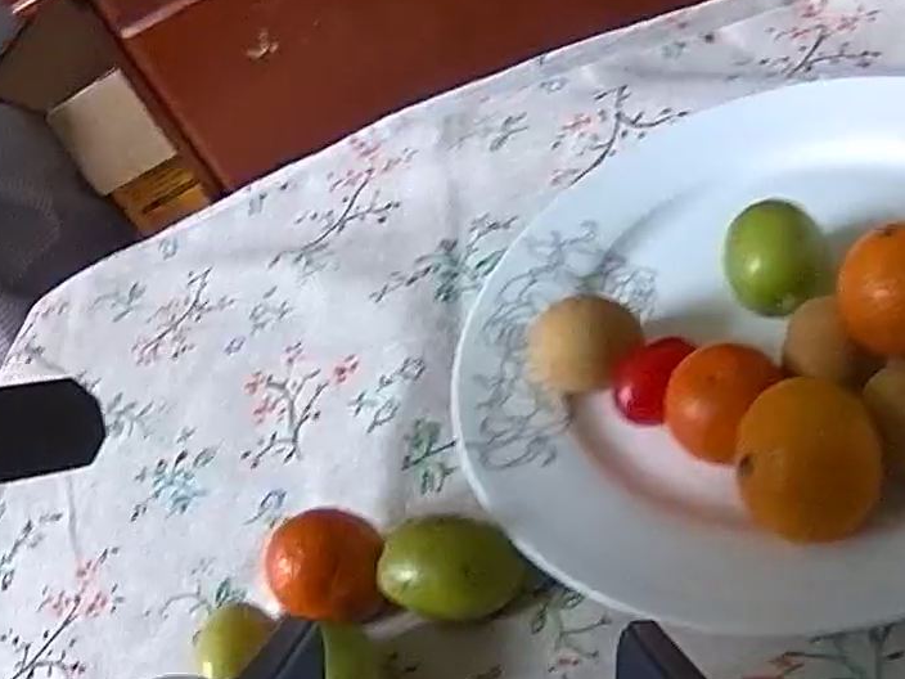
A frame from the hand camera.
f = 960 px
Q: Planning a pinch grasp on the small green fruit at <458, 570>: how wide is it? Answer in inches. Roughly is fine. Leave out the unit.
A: 1
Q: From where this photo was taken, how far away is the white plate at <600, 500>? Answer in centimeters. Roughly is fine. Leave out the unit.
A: 23
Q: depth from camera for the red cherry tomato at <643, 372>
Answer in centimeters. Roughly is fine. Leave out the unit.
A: 24
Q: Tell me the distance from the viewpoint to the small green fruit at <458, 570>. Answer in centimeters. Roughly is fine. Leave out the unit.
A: 22
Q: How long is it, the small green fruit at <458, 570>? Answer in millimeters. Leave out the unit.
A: 36
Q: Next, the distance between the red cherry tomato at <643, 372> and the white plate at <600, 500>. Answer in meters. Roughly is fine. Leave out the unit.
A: 0.04
